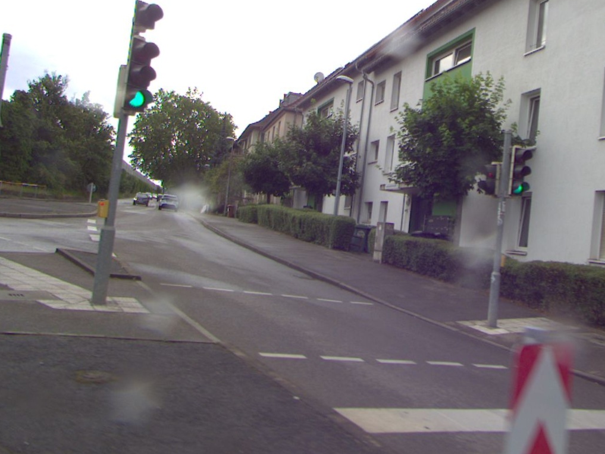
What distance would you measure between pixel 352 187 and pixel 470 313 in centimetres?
1674

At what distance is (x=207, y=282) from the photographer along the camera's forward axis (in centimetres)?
1048

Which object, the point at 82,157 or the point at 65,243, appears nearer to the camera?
the point at 65,243

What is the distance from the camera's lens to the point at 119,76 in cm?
732

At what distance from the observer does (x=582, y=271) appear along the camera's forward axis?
10843 mm

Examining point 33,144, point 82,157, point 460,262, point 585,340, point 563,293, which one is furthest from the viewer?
point 82,157

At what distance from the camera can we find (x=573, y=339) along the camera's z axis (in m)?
9.57

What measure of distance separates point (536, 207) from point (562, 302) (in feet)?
13.4

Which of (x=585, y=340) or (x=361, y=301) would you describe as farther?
(x=361, y=301)

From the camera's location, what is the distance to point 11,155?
1858 inches

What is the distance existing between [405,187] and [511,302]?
8125 mm

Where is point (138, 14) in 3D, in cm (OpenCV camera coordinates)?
(-186, -235, 690)

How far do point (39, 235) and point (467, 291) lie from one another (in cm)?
986

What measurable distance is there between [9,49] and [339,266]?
9326mm

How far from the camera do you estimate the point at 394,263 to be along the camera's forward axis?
16999 mm

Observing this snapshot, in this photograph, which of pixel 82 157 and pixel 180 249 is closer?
pixel 180 249

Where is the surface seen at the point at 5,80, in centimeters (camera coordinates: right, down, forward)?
(-450, -217, 948)

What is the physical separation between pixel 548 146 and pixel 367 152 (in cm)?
1380

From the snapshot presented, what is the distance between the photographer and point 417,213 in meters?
22.4

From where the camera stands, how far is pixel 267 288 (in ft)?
37.0

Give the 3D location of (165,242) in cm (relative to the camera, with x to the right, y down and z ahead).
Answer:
(-382, 40, 1729)

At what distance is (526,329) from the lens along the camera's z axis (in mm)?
10023

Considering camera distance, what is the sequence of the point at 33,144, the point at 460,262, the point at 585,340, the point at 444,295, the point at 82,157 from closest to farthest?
the point at 585,340
the point at 444,295
the point at 460,262
the point at 33,144
the point at 82,157
